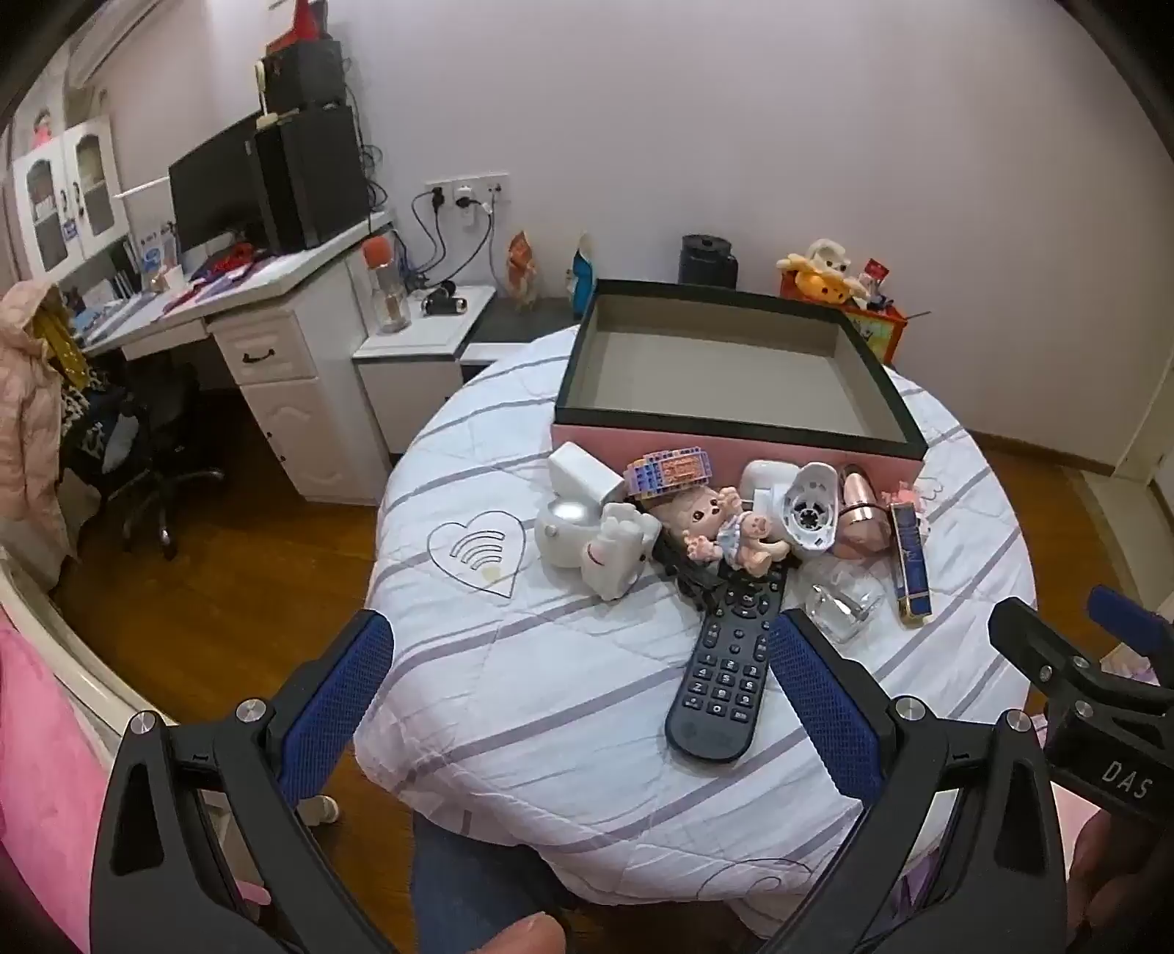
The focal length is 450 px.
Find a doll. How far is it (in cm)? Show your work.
Position in the image: (703, 518)
Endpoints: (689, 557), (744, 511)
Apparent size = √((744 - 689)² + (557 - 511)²) = 72 px
Actual size ≈ 4.2 cm
Depth = focal length · actual size / apparent size = 450 · 4.2 / 72 = 26.2 cm
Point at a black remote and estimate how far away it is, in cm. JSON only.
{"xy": [711, 720], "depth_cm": 19.4}
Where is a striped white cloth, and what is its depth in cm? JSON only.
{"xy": [515, 720], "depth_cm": 21.1}
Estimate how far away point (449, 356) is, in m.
1.02
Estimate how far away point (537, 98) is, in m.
0.85
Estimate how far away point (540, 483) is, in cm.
32.5
